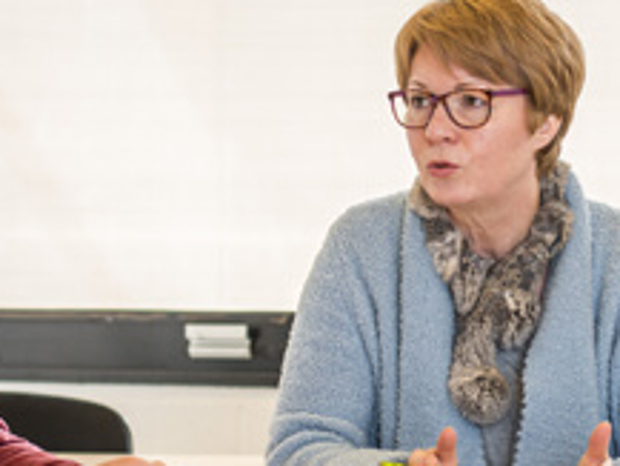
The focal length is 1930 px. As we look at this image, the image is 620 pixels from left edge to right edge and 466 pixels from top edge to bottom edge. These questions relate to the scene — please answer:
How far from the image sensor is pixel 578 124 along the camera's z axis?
369 cm

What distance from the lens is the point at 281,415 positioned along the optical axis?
2.44 metres

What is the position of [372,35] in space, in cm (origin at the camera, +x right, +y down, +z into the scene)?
(12, -39, 381)

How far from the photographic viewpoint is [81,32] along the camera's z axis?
3.99m

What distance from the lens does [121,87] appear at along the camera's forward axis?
3954 mm

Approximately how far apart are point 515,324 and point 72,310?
67.1 inches

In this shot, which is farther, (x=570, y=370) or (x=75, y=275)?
(x=75, y=275)

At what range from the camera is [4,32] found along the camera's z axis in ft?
13.3

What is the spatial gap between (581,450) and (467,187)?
1.19 ft

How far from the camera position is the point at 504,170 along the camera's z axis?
8.09 ft

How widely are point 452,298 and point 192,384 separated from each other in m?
1.43

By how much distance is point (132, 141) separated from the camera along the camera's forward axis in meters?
3.95

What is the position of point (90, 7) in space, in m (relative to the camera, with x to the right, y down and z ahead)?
(-0.45, -0.46, 3.99)

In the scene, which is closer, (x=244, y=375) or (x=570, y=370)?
(x=570, y=370)

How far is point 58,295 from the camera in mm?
3983

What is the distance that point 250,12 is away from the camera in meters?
3.88

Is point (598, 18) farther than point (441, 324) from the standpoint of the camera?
Yes

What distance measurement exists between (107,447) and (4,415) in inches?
7.1

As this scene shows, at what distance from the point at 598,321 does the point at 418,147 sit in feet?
1.06

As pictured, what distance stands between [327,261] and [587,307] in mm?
343

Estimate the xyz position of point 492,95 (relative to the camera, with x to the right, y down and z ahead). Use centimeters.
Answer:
(23, -18, 247)
